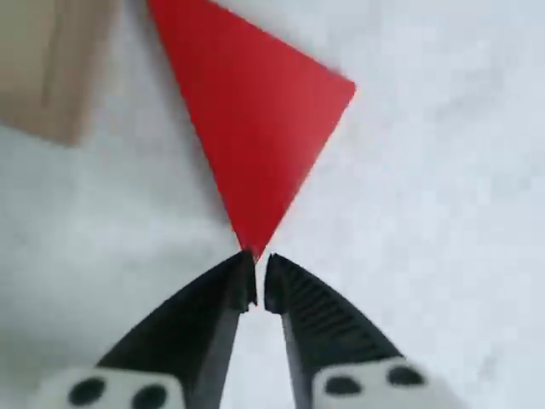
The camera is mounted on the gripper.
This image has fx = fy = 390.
distance from camera to the red triangle seen at (255, 112)? 12.0 centimeters.
Work out whether point (261, 145) or point (169, 243) is the more distant one. Point (169, 243).
Work out how far point (430, 198) is from the camera's viewpoint. 13.8 centimeters.
